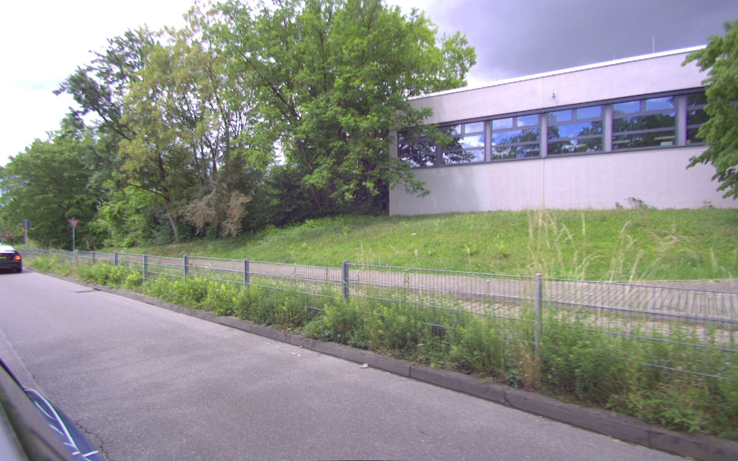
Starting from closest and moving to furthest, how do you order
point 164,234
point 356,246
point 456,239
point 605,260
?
point 605,260, point 456,239, point 356,246, point 164,234

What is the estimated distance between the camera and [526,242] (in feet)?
41.5

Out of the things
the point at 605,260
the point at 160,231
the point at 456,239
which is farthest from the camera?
the point at 160,231

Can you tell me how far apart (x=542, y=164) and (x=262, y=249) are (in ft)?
52.6

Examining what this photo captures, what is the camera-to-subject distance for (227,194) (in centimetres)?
2265

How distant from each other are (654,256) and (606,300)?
5.01 metres

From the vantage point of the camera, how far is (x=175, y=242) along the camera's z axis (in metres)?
27.7

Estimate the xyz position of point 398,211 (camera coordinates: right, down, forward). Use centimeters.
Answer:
(234, -114, 2566)

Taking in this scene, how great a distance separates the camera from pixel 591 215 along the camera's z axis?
14213 millimetres

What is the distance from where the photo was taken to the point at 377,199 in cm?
3629

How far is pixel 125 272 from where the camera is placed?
1116 cm

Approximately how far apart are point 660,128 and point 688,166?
7.29ft

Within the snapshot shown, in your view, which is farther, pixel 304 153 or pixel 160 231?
pixel 160 231

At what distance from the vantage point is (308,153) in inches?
946

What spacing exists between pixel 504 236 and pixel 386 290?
6.26 metres

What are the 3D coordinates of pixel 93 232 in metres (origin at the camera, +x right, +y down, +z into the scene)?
(-25.94, 0.34, 36.88)

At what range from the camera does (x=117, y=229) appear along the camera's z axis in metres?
32.6

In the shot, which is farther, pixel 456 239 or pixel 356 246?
pixel 356 246

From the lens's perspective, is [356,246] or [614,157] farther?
[614,157]

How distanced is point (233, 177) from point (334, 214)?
697 centimetres

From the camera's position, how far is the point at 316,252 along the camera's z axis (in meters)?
17.4

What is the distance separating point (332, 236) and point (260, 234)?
652 centimetres

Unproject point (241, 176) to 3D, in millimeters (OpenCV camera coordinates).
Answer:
(-7869, -3314, 24685)
